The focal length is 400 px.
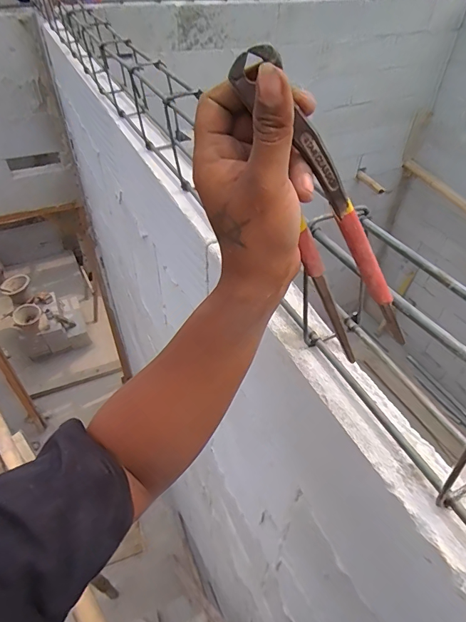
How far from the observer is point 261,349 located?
96.5 centimetres

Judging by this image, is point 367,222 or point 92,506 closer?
point 92,506

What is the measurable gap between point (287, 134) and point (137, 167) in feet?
3.224

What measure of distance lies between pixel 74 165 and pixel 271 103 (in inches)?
99.93

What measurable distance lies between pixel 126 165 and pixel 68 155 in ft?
5.149

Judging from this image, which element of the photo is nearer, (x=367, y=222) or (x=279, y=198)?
(x=279, y=198)

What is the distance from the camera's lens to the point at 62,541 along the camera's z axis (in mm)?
223

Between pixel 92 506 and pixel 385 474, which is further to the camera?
pixel 385 474

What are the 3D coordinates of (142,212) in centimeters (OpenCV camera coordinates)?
(-27.8, -30.2, 122.8)

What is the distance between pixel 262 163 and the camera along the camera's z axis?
0.213 m

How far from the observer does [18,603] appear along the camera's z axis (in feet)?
0.620

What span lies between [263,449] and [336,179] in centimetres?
82.8

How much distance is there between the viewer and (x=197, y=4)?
7.165 ft

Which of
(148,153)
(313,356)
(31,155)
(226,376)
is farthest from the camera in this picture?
(31,155)

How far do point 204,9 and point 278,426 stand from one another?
2.313 metres

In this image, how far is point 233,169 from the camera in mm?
231

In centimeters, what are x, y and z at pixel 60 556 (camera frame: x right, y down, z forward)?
(-9.5, 13.5, 21.9)

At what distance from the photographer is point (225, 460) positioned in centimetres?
98.9

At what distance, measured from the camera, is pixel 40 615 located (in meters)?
0.200

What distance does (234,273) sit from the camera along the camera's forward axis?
0.803 ft

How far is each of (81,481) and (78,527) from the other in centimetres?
2.5

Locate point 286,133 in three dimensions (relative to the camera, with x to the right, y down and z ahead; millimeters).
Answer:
(28, -93, 210)

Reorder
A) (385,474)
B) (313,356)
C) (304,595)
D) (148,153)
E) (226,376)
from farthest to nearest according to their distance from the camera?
(148,153), (304,595), (313,356), (385,474), (226,376)
